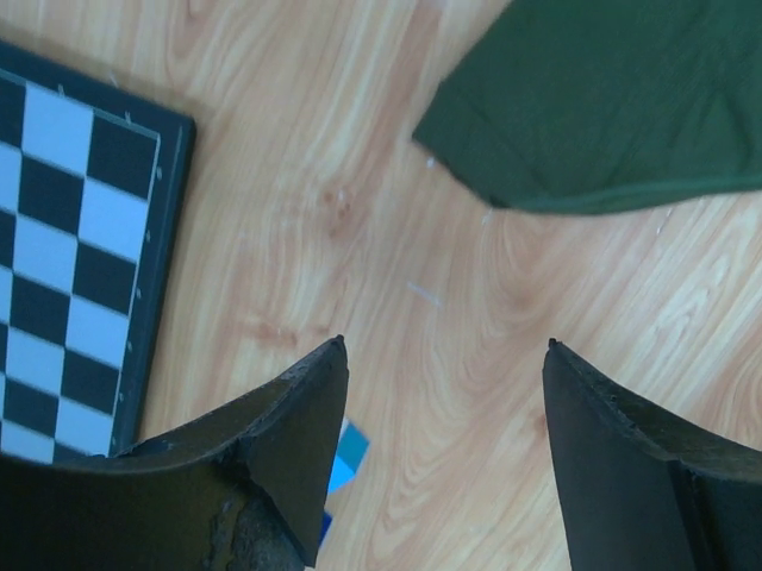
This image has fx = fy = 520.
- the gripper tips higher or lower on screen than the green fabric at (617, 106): lower
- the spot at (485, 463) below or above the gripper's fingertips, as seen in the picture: below
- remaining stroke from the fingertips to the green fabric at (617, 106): 13.2 cm
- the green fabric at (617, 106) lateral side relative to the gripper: right
